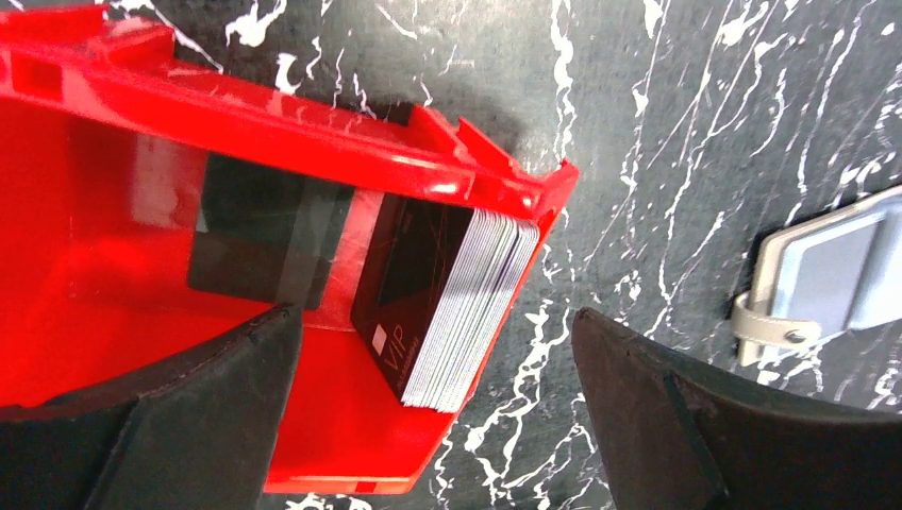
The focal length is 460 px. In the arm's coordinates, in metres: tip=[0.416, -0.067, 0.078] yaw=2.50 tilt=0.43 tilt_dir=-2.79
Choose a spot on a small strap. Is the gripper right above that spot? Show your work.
Small strap: at (787, 334)
Where the gripper would land: (426, 292)
Offset right in the picture ≈ 0.212 m
Offset up in the picture ≈ -0.074 m
Picture right, in the arm's axes = (cos(yaw), sin(yaw)) = (cos(2.50), sin(2.50)) = (-0.801, 0.598)
Picture up, in the arm's axes = (-sin(yaw), cos(yaw)) = (-0.598, -0.801)
Move = offset right × picture right + offset up × picture up = 0.212 × (-0.801, 0.598) + (-0.074) × (-0.598, -0.801) = (-0.126, 0.186) m
Goal = tip + move = (0.416, -0.067) + (-0.126, 0.186) = (0.290, 0.119) m
Distance to move = √((-0.126)² + 0.186²) = 0.225 m
Lined up (within 0.02 m)? 0.225 ≥ 0.02, so no
